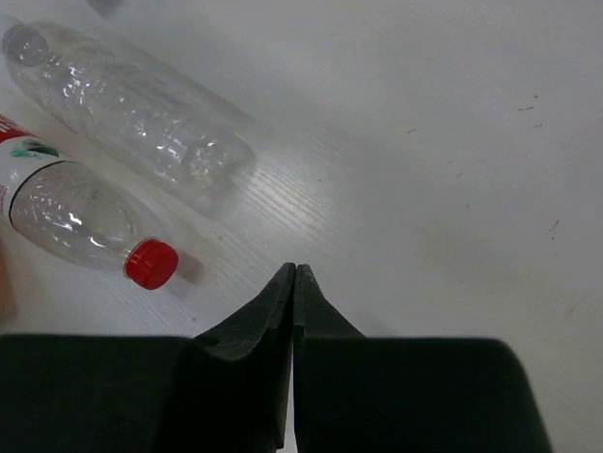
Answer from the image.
Question: In this image, which is closer: the surface at (x=49, y=410) or the red-capped bottle at (x=85, y=228)?
Answer: surface at (x=49, y=410)

Question: distance the red-capped bottle at (x=85, y=228) and the surface at (x=190, y=233)
Give it in centimeters. Just the number.
Answer: 7.0

Question: Could you estimate how far the surface at (x=85, y=366) is from the camera (centimeters)? Just the number.
Answer: 3.3

Question: What's the depth to the surface at (x=60, y=294) (centimeters)? Just the number.
Answer: 29.9

Question: Straight-line distance, the surface at (x=333, y=284) to the surface at (x=55, y=83) (centimeters)? Just the number.
Answer: 28.1

Question: Q: distance between the surface at (x=60, y=294) and the surface at (x=219, y=124) (centimeters)? Just the number.
Answer: 18.3

Question: Quick one: depth of the surface at (x=219, y=124) (centimeters)? Just the number.
Answer: 29.6

